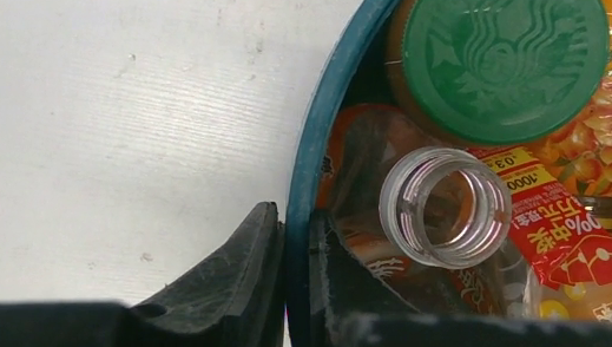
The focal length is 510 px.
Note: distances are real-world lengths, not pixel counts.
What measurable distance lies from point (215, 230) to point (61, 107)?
0.488 ft

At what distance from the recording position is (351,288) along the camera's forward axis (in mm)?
86

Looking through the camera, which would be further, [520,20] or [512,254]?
[512,254]

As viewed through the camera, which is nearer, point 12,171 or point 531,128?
point 531,128

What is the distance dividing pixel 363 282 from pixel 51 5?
38.7cm

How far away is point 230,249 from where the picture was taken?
0.352 ft

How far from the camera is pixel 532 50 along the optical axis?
13.1 cm

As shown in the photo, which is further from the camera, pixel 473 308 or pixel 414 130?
pixel 473 308

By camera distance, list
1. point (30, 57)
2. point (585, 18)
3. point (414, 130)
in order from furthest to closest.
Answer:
1. point (30, 57)
2. point (414, 130)
3. point (585, 18)

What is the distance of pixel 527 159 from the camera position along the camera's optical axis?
200 millimetres

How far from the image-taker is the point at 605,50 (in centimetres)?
13.1

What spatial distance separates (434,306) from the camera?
165 millimetres

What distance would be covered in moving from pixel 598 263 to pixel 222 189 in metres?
0.284

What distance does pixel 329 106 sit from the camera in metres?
0.131

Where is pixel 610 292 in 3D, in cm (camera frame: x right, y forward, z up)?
(9.9, 16.4, -3.9)

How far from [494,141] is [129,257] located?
32.5 centimetres

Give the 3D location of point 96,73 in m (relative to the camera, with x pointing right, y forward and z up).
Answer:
(-0.160, 0.389, 0.076)

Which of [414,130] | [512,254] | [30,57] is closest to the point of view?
[414,130]

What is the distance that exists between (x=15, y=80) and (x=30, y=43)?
0.100 ft

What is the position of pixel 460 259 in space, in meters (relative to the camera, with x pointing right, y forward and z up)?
(0.040, 0.130, -0.022)

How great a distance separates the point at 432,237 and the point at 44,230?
1.125ft

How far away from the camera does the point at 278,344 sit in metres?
0.111

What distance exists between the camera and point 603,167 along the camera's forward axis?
0.198 meters
